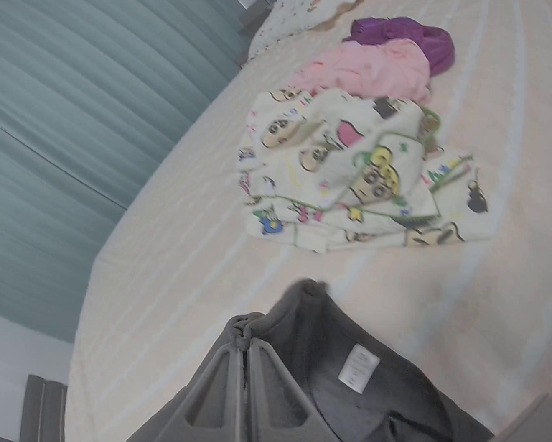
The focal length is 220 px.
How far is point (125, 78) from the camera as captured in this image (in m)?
1.029

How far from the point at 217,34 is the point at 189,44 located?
8.82 inches

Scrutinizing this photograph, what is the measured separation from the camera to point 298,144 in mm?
237

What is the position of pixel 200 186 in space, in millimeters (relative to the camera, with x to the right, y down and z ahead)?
(-182, -85, 505)

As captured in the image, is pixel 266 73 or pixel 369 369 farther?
pixel 266 73

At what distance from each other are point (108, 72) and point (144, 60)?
0.803 feet

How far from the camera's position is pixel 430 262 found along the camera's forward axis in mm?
154

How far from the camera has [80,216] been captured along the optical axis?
3.836 feet

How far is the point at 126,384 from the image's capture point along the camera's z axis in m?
0.266

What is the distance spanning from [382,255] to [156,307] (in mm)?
369

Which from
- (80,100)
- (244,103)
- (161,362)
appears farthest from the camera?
(80,100)

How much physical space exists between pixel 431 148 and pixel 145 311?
500 millimetres

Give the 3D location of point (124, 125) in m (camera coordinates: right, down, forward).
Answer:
(-0.964, -0.647, 1.136)

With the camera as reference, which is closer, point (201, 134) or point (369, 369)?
point (369, 369)

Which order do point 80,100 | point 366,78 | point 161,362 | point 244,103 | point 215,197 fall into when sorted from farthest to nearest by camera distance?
point 80,100, point 244,103, point 215,197, point 161,362, point 366,78

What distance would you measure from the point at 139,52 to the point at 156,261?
1.433m

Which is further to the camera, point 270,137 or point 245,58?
point 245,58

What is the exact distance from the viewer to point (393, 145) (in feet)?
0.490

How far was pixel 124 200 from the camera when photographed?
1.313 m

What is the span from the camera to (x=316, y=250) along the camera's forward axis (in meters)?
0.217

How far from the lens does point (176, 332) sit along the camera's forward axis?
0.274 metres

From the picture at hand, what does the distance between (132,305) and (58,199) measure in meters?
1.378

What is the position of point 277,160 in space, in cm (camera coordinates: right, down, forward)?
(0.3, -6.5, 23.4)
